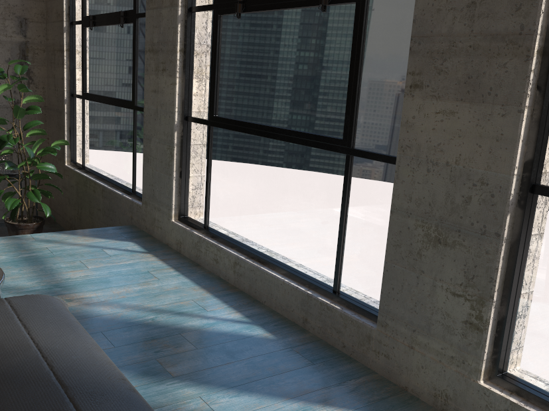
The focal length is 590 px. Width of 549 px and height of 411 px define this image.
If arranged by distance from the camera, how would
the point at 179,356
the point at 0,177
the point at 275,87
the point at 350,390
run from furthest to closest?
the point at 0,177 > the point at 275,87 > the point at 179,356 > the point at 350,390

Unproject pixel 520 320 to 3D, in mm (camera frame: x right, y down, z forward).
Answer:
(766, 358, 1842)

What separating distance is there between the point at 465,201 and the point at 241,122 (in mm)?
1454

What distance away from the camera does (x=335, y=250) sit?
2.53 metres

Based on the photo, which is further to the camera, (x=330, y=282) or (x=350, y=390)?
(x=330, y=282)

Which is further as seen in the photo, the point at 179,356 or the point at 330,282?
the point at 330,282

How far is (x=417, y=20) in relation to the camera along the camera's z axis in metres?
2.00

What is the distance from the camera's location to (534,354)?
1812mm

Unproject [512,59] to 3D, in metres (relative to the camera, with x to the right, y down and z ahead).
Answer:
(0.69, -0.42, 1.73)

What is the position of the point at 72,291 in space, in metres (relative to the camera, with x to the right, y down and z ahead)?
(-0.99, 0.42, 2.85)

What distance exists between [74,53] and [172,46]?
2.11 metres

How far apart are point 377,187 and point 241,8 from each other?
126cm

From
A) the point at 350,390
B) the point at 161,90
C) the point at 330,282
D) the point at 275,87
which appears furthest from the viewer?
the point at 161,90

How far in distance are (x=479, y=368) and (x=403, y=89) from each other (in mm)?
999

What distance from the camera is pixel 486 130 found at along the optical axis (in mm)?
1814

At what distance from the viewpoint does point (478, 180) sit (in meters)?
1.85

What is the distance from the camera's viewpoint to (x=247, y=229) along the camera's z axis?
3.09m

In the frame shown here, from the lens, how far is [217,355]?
7.58 ft

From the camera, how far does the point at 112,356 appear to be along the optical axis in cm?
224

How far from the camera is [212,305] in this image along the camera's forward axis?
281cm

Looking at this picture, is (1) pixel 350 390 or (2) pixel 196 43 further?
(2) pixel 196 43

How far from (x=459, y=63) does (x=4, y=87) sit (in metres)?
3.66

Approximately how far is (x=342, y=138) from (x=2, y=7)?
432 cm
